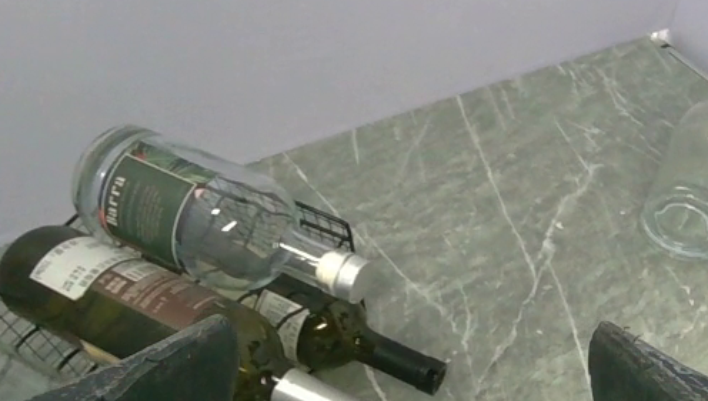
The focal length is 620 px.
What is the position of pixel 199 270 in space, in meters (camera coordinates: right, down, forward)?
(-0.109, 0.051, 0.457)

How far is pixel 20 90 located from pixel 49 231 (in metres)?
0.21

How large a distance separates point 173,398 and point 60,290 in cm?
35.4

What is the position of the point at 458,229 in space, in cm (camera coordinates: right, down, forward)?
(11.5, 3.1, 66.5)

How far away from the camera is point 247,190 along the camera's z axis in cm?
46.8

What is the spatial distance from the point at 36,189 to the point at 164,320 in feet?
1.19

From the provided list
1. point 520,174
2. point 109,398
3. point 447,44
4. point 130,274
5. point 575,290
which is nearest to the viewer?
point 109,398

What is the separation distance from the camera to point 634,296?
1.911ft

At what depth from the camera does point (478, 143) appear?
0.76 meters

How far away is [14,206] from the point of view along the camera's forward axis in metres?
0.69

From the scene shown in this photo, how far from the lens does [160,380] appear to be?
108 millimetres

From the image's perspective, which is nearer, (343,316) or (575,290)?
(343,316)

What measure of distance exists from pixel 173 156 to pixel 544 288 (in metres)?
0.37

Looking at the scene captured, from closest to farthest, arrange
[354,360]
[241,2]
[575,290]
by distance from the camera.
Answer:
[354,360]
[575,290]
[241,2]

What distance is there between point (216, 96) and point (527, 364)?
43.0 cm

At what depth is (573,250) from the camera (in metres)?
0.63

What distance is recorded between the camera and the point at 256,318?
41.8 cm

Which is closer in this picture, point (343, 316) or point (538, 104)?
point (343, 316)

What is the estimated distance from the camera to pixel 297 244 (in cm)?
45.4

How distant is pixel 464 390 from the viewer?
1.750ft

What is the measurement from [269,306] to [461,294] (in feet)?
0.65

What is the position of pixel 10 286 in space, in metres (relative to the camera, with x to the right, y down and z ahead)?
(-0.233, 0.060, 0.450)

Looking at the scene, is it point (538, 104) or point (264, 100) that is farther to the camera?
point (538, 104)
